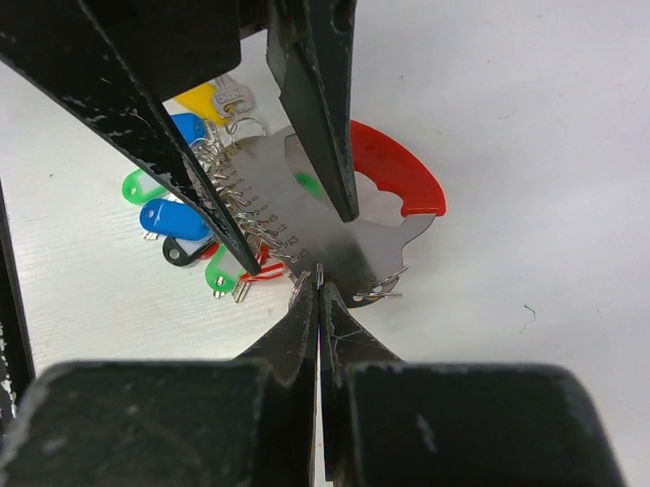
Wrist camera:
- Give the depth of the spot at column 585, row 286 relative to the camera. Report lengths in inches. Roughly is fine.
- 9 in.
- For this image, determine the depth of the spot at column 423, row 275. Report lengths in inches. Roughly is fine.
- Roughly 10 in from the viewpoint.
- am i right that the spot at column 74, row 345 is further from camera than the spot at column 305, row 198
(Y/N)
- Y.
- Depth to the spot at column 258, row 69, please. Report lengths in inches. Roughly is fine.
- I'd say 10 in.
